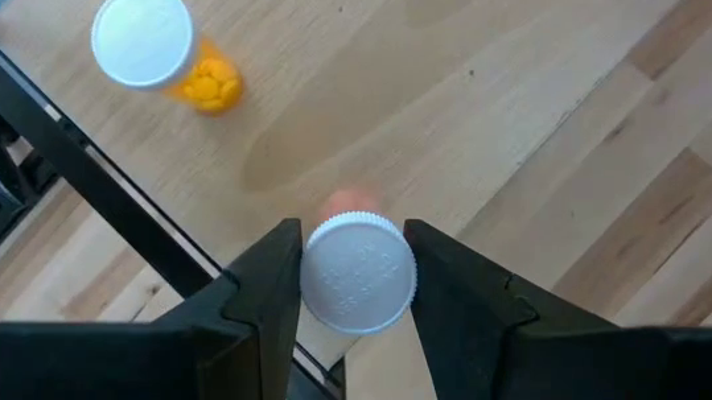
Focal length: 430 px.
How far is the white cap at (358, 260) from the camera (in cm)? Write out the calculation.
True span ≈ 2.6 cm
Opposite edges: (358, 213), (358, 334)
Span in pixels = 334 − 213 = 121 px
Distance = focal length × true span ÷ span in pixels = 430 × 2.6 ÷ 121 = 9.2 cm
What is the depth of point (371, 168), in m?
0.161
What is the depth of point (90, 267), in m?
0.321
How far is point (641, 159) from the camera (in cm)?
29.6
